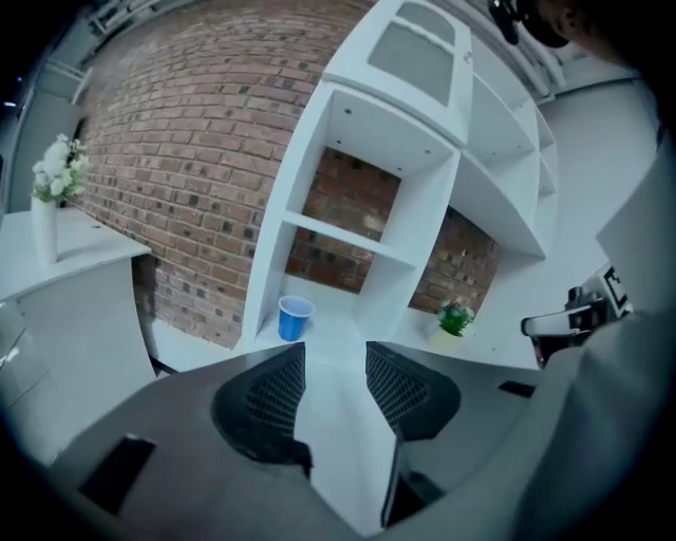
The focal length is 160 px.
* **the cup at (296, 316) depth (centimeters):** 28.2
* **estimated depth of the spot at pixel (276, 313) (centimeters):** 39.8
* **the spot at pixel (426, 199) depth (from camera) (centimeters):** 30.7
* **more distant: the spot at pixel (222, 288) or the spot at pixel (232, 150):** spot at pixel (222, 288)
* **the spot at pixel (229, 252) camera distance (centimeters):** 52.5
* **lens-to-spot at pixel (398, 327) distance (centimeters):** 57.6
